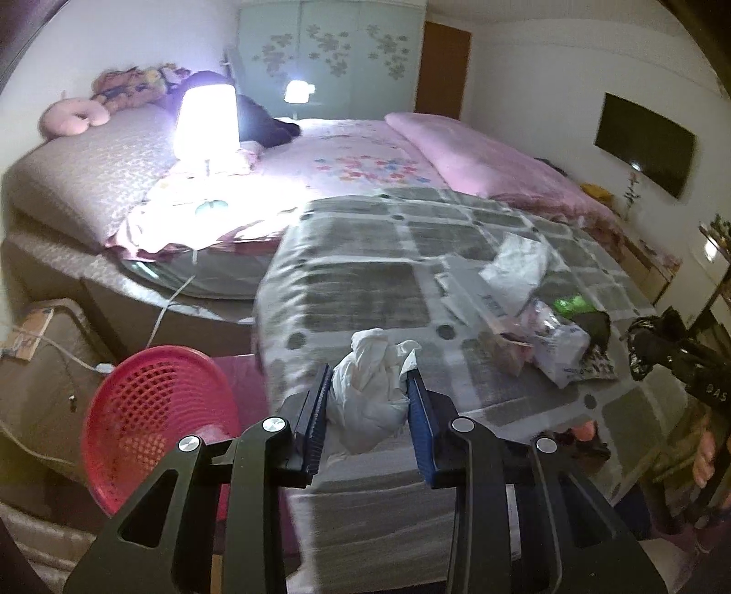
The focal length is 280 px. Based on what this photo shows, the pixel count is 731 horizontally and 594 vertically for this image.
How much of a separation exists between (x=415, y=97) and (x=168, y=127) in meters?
3.066

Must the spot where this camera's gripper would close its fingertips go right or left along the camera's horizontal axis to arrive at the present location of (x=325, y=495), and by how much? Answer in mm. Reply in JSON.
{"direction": "left", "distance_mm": 23}

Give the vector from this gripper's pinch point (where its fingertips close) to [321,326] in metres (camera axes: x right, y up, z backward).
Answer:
(-0.035, 0.016, -0.096)

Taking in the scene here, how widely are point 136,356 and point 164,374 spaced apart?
0.140 feet

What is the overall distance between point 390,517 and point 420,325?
156 mm

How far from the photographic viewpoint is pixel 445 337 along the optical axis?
233mm

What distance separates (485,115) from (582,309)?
12.959 feet

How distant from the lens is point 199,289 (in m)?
0.638

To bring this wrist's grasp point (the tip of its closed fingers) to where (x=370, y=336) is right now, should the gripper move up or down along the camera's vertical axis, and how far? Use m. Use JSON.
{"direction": "up", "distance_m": 0.021}

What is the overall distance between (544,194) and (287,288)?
89.9 cm

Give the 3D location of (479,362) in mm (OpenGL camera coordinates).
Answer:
(94, -48, -217)

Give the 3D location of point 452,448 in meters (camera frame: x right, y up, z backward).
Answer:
(0.025, -0.041, -0.071)

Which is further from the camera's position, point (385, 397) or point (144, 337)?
point (144, 337)

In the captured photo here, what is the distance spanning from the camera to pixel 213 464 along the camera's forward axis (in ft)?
0.201

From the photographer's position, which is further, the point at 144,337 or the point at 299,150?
the point at 299,150

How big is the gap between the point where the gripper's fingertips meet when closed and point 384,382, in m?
0.024

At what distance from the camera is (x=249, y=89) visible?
241.7 cm

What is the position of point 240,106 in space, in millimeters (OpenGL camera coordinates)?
(-627, 990, -1053)

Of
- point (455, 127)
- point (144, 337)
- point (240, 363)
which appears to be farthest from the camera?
point (455, 127)

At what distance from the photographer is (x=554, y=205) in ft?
2.359

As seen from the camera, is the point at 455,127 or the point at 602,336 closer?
the point at 602,336

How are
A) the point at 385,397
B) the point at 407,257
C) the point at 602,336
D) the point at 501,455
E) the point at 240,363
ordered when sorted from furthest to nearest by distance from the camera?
the point at 240,363 > the point at 407,257 > the point at 602,336 > the point at 385,397 > the point at 501,455

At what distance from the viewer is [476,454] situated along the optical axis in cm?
6.3

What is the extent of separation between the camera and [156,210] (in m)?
0.655

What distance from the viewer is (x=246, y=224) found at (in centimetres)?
64.3

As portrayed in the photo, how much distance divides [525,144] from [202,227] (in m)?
3.200

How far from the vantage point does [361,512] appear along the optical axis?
13.0 centimetres
